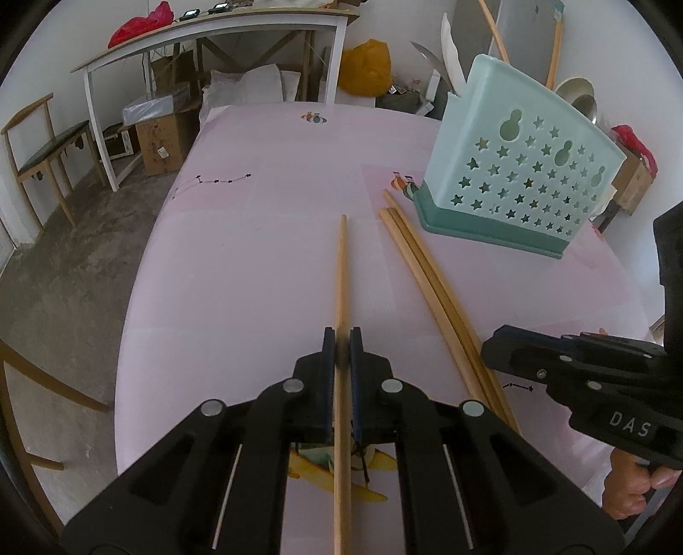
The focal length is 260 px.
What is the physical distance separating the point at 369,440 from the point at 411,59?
228.1cm

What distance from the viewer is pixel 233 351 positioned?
0.12 metres

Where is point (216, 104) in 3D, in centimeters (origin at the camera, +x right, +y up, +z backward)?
(-61.4, 81.3, -97.3)

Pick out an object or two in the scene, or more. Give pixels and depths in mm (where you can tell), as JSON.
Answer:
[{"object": "pink table", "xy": [255, 255], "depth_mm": 159}, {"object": "wooden chair", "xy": [38, 149]}, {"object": "mint star-pierced utensil holder", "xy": [520, 170], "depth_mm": 150}, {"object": "white side table", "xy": [213, 25]}]

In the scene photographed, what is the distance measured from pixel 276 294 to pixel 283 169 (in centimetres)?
14.1

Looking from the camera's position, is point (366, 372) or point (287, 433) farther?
point (366, 372)

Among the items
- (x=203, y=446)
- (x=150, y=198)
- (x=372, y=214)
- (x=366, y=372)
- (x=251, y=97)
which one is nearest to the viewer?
(x=203, y=446)

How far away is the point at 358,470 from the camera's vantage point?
8.9cm

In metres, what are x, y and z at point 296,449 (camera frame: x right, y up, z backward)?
(-0.020, -0.076, -0.093)

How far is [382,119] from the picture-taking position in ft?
1.26

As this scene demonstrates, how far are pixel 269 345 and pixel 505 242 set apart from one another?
207 mm

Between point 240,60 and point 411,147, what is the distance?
5.717 feet

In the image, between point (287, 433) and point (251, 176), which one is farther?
point (251, 176)

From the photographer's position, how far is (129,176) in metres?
1.00

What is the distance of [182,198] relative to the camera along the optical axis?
0.19 metres

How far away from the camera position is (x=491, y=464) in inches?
1.68

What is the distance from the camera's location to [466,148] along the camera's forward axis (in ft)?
0.47

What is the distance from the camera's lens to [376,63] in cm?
126.0
